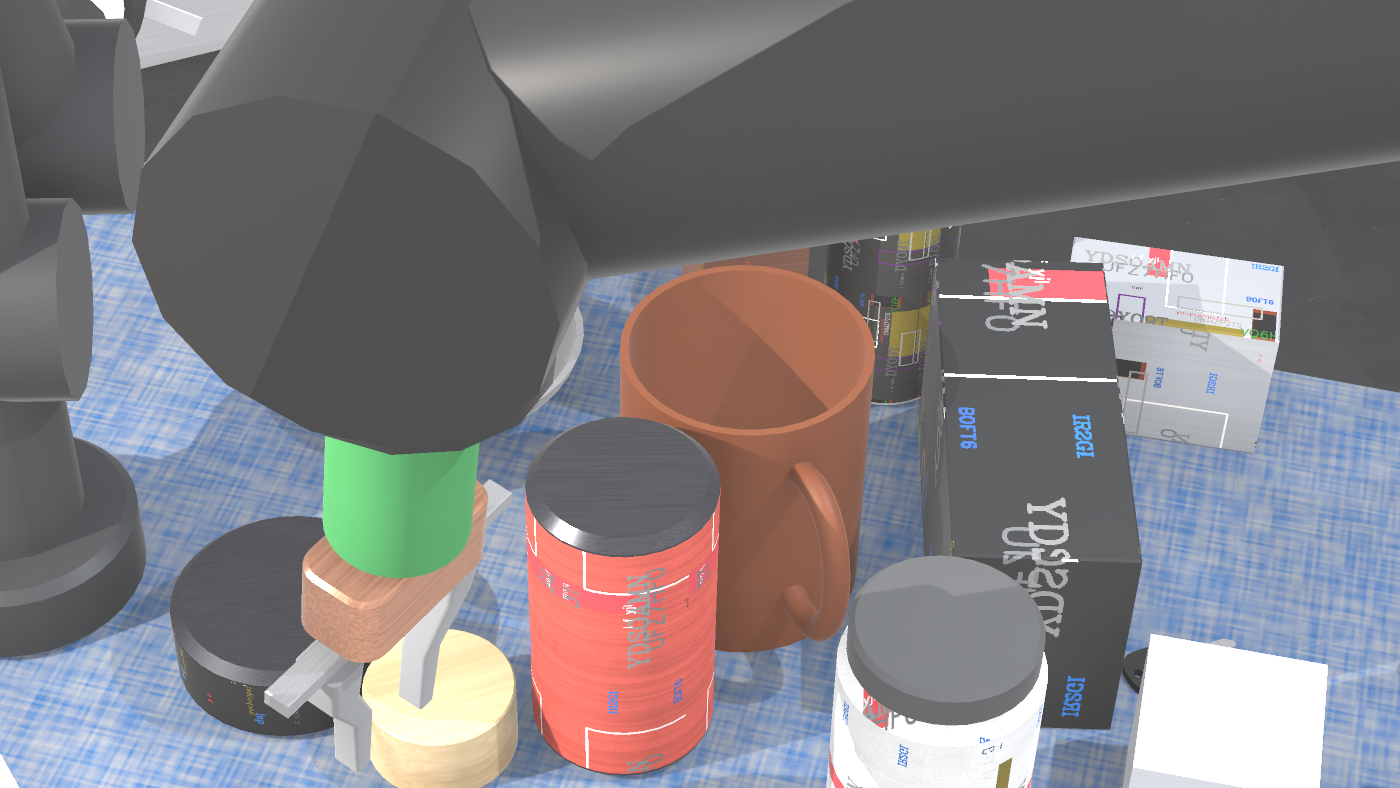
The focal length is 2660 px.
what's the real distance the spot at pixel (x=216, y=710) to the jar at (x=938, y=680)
In the real scene, the spot at pixel (x=216, y=710) and the jar at (x=938, y=680) are separated by 284 mm, point to point.
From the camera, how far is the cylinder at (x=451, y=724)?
In camera coordinates, the cylinder at (x=451, y=724) has a depth of 936 mm.
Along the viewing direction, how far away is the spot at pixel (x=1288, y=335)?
The camera is separated from the spot at pixel (x=1288, y=335) by 2486 mm.
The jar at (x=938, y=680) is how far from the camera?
Relative to the camera, the jar at (x=938, y=680) sits at a depth of 831 mm.
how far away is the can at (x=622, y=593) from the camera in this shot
From the look of it, the can at (x=622, y=593) is 888 mm from the camera.
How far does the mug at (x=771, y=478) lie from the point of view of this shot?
The mug at (x=771, y=478) sits 941 mm from the camera.
